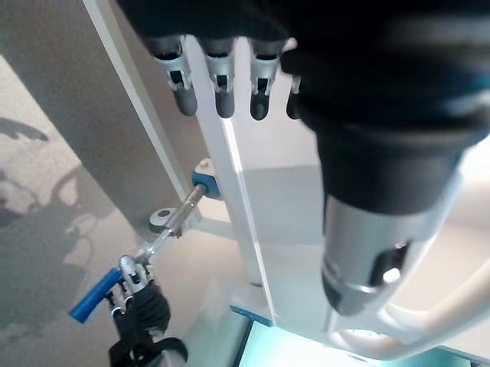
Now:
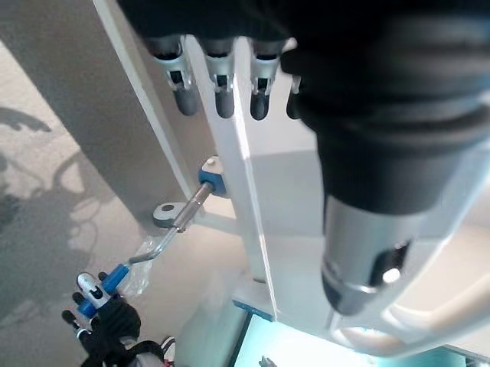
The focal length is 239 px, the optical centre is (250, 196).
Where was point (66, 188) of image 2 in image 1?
[61, 193]
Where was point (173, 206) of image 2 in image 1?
[169, 212]
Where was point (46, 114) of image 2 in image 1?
[40, 119]
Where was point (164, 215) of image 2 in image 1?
[161, 220]
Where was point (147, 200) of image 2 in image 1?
[143, 207]
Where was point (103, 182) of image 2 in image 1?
[99, 187]
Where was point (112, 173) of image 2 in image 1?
[108, 178]
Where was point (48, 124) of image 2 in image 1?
[43, 129]
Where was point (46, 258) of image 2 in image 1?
[41, 265]
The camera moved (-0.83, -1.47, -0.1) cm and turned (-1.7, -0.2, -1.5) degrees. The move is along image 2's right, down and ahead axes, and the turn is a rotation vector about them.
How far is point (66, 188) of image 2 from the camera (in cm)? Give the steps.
Same point in image 1: (61, 193)
Lens distortion: small
Corrected for the turn = (61, 193) rotated by (1.7, 0.2, 1.5) degrees = (62, 181)
Parallax in y = 181 − 188 = -7 px, too small to triangulate
Estimated depth ≈ 55.9 cm
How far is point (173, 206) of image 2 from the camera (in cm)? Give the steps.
Same point in image 1: (169, 212)
Lens distortion: small
Corrected for the turn = (169, 212) rotated by (1.7, 0.2, 1.5) degrees = (170, 203)
Parallax in x = 170 − 173 = -3 px, too small to triangulate
Estimated depth ≈ 74.2 cm
